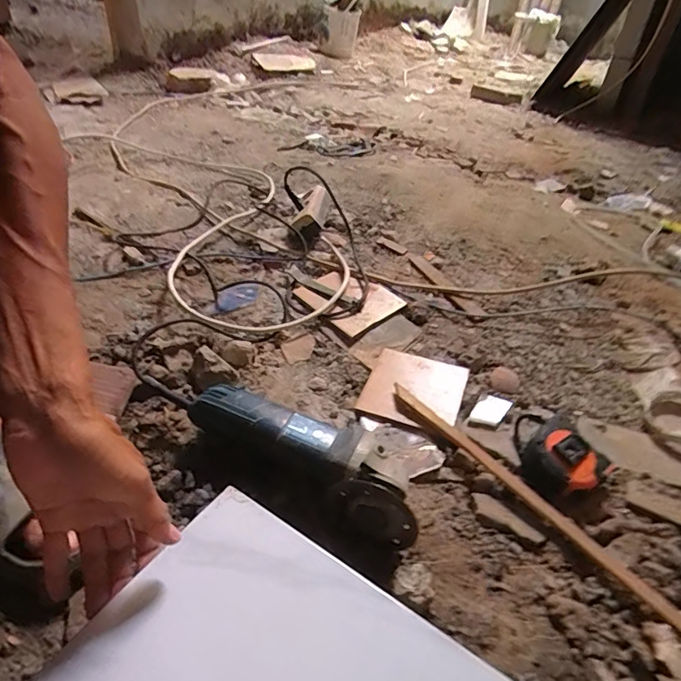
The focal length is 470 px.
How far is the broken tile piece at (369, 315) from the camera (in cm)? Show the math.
Opposite edges: (332, 322), (388, 288)
Actual size ≈ 10.9 cm
Size in the image = √((388 − 332)² + (322 − 288)²) = 66 px
Depth = focal length × actual size / size in the image = 470 × 10.9 / 66 = 77.6 cm
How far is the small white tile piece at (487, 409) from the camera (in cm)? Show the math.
Opposite edges: (467, 421), (513, 402)
Actual size ≈ 6.7 cm
Size in the image = √((513 − 467)² + (421 − 402)²) = 50 px
Depth = focal length × actual size / size in the image = 470 × 6.7 / 50 = 63.0 cm
